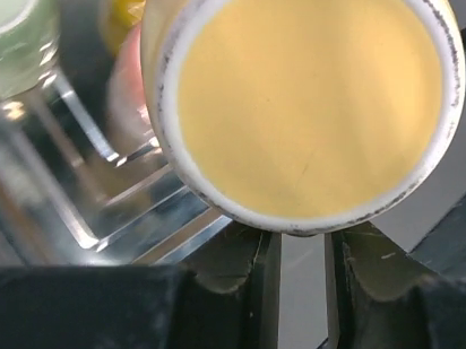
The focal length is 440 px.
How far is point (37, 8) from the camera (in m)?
0.248
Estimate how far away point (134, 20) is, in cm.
34.1
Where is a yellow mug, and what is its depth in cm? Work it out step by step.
Pixel: (303, 51)
Opposite edges: (145, 90), (456, 24)
Size in the image = √((456 - 145)² + (90 - 24)²) = 318 px
Physical size ≈ 5.5 cm
Distance from the camera = focal length × physical size / size in the image = 440 × 5.5 / 318 = 7.6 cm
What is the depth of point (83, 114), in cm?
33.2
